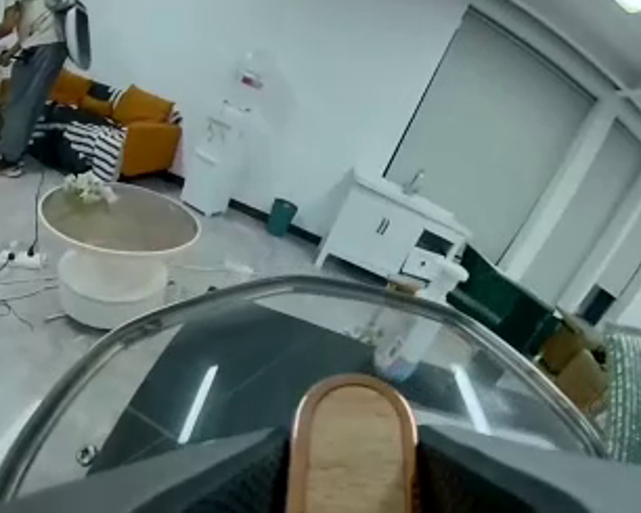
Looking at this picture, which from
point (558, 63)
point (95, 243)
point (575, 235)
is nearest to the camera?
point (95, 243)

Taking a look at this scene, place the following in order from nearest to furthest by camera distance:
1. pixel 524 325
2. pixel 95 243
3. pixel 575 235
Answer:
1. pixel 524 325
2. pixel 95 243
3. pixel 575 235

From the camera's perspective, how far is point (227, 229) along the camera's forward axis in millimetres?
2506

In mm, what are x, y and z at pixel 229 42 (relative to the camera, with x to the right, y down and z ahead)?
(-811, -1855, 2444)

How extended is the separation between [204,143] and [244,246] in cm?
90.2

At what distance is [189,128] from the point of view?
2723mm

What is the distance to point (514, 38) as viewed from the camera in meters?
2.261

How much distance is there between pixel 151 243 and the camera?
1.278m

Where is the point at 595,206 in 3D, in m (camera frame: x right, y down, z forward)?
(2.950, -0.592, 2.676)

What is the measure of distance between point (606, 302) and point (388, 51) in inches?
147.91

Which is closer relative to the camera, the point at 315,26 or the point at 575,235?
the point at 315,26

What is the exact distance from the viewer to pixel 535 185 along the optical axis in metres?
2.724

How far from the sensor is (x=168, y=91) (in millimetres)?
2612

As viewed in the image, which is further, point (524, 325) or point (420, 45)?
point (420, 45)

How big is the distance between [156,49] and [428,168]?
2.742m

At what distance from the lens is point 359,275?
2.713 meters

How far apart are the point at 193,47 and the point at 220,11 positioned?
38.9 centimetres

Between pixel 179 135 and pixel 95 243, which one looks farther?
pixel 179 135

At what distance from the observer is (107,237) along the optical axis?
3.655 ft

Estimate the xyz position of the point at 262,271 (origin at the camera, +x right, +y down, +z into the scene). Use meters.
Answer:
(-0.394, 0.098, 2.137)

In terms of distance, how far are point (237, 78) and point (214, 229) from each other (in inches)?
46.71

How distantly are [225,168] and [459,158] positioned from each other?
2.071m

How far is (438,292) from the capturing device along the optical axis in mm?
332
